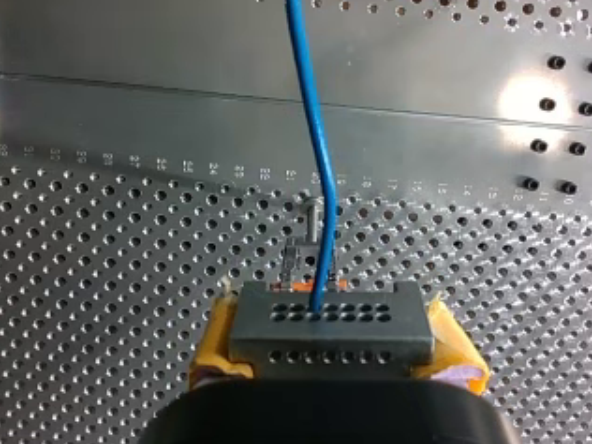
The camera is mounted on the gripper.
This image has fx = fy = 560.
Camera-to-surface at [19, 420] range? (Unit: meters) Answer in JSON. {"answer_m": 0.511}
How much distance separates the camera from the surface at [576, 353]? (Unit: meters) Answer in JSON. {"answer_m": 0.474}
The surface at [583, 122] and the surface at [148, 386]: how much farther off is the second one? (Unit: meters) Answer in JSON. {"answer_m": 0.079}
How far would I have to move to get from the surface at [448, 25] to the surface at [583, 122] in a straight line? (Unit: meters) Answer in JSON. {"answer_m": 0.127}
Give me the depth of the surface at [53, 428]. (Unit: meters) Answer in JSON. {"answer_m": 0.512}
